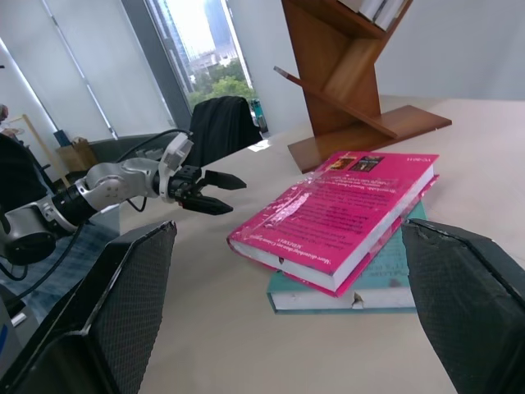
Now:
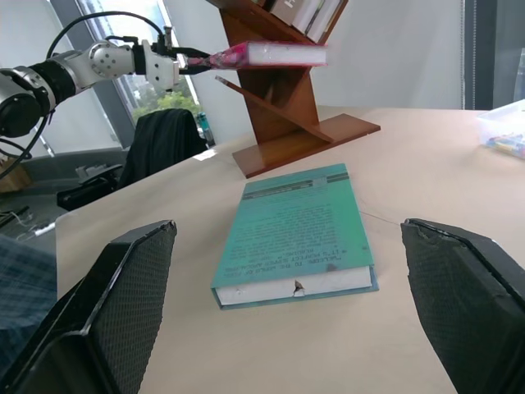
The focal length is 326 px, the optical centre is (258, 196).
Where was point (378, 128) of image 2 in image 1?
[449, 122]
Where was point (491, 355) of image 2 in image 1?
on the gripper
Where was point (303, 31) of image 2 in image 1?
[371, 18]
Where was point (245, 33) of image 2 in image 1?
[307, 22]
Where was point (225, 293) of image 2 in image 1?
[281, 298]
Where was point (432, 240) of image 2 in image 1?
on the gripper
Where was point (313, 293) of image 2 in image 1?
[374, 307]
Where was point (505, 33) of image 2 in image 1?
out of view
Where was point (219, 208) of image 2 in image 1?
hidden
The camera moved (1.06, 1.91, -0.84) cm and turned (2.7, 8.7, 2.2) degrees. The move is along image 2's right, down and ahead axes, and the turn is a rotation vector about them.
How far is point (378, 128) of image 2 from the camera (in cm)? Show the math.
Match in image 1: (449, 122)
Lens distortion: small
Corrected for the turn = (449, 122) rotated by (-2.7, -8.7, -2.2) degrees = (384, 137)
Disparity in y = 137 - 128 = 9 px, too small to triangulate
Depth by eye ≈ 63.3 cm
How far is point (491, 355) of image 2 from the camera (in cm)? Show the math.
Match in image 1: it moves with the camera, so can't triangulate
Depth by eye ≈ 6.2 cm
